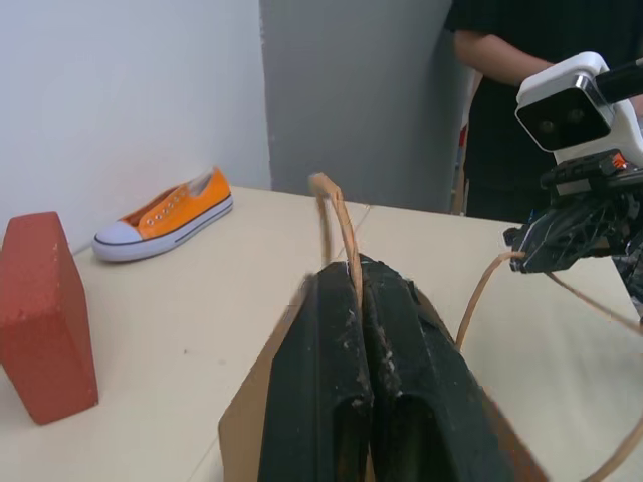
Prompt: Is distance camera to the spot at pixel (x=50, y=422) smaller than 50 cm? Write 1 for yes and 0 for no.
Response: 1

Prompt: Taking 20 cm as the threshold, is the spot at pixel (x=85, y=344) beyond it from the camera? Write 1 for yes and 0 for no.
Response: 1

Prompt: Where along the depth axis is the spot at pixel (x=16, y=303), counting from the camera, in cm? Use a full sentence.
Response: Along the camera's viewing axis, the spot at pixel (x=16, y=303) is 32.4 cm out.

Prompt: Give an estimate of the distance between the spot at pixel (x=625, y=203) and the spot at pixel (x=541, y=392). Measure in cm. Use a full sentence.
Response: The direct distance between the spot at pixel (x=625, y=203) and the spot at pixel (x=541, y=392) works out to 24.0 cm.

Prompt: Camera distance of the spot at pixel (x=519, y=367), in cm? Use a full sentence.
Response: The spot at pixel (x=519, y=367) sits 40.4 cm from the camera.

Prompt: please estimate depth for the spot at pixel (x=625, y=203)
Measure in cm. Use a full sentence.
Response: Relative to the camera, the spot at pixel (x=625, y=203) sits at a depth of 20.9 cm.

